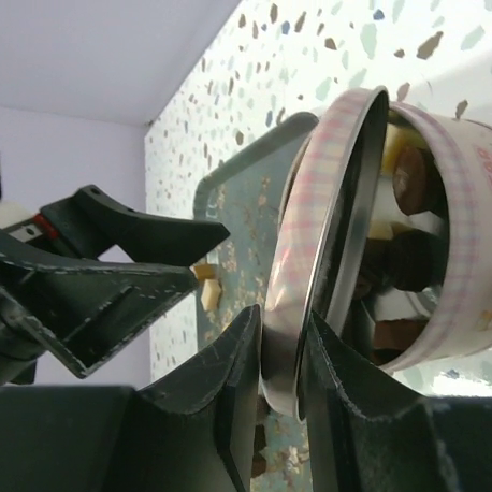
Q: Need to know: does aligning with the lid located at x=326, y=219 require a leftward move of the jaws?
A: Nope
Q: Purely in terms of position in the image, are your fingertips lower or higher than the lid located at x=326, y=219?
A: Lower
